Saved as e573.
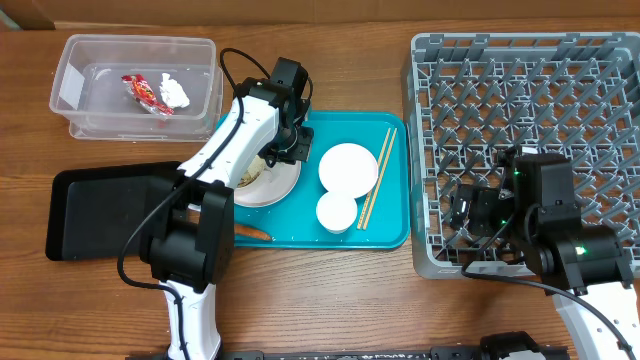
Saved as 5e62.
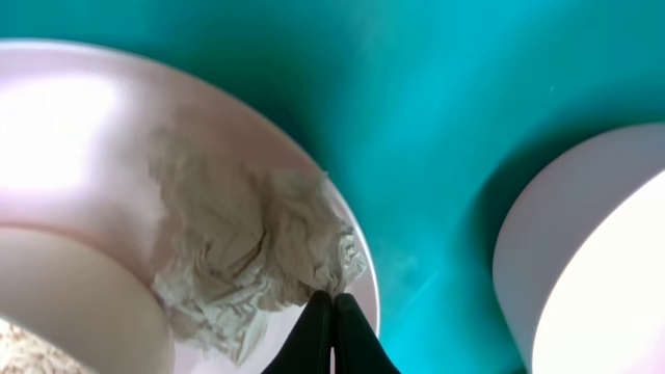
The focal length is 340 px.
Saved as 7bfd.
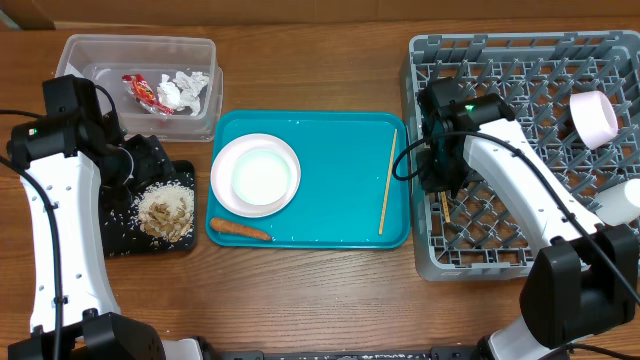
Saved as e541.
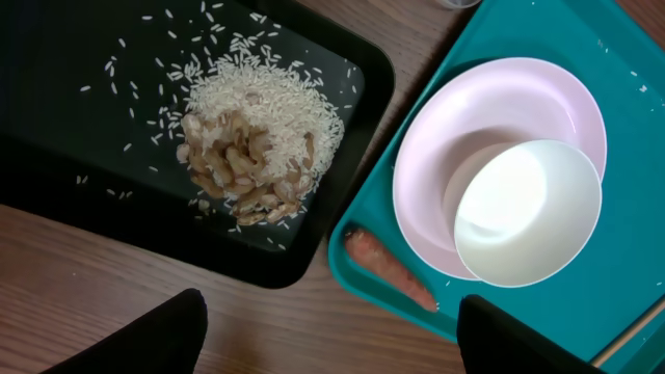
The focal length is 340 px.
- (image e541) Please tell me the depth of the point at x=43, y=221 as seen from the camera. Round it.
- about 10 inches
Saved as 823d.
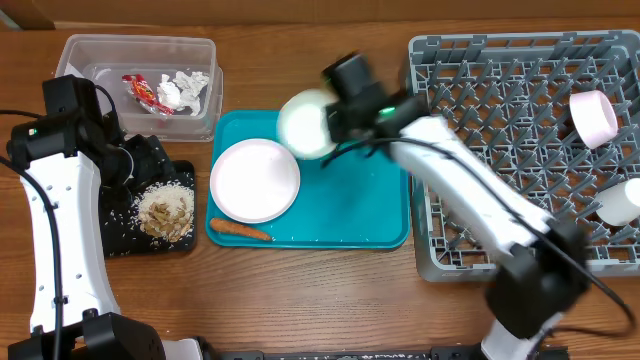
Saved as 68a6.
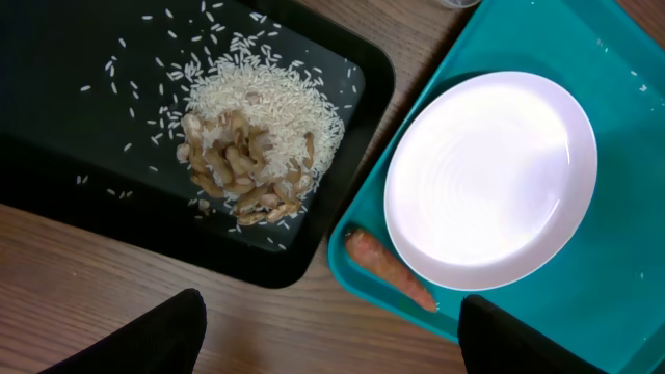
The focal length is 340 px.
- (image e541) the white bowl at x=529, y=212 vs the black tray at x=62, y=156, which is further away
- the white bowl
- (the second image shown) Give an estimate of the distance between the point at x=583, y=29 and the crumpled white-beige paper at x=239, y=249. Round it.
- about 6 inches
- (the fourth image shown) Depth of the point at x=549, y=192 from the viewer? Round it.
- about 11 inches
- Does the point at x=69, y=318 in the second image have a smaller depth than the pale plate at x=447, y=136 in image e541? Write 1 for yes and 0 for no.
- 1
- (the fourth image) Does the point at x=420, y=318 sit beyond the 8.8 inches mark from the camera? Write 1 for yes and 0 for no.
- 1
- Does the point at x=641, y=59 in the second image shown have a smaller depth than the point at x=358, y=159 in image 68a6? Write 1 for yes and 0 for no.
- 1
